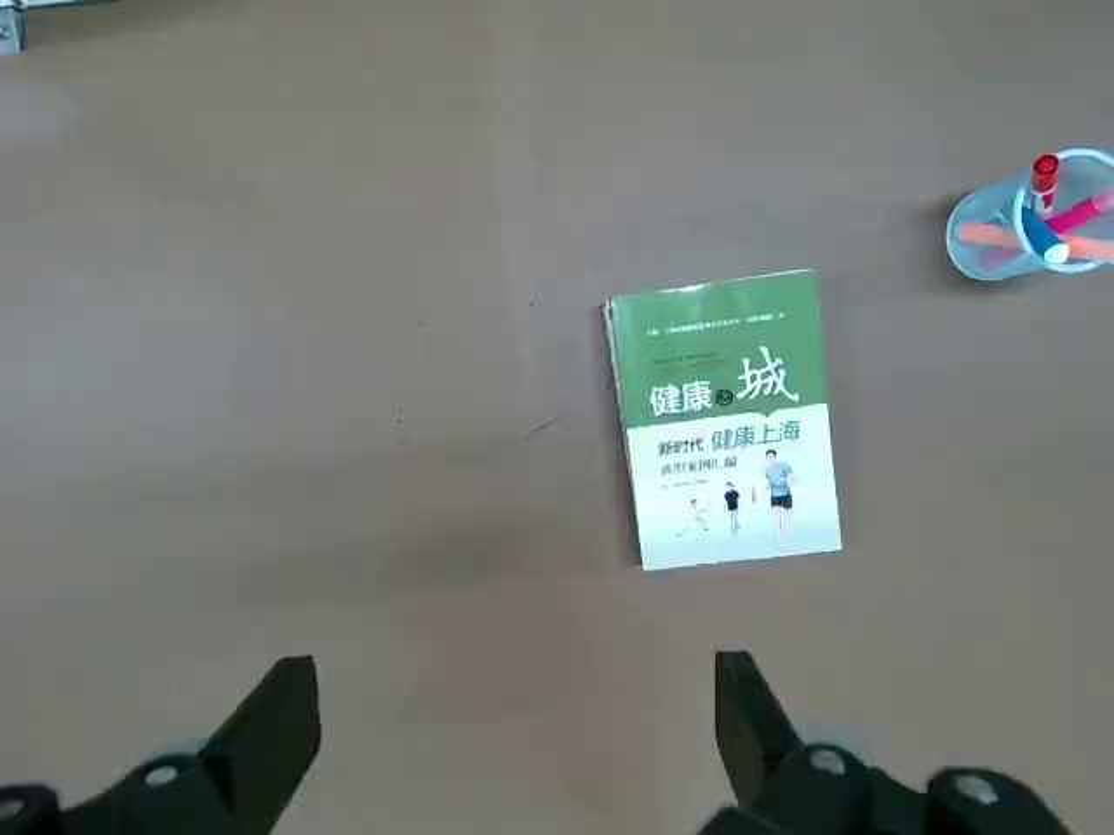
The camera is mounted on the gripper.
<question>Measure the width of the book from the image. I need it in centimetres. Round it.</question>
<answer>17 centimeters</answer>
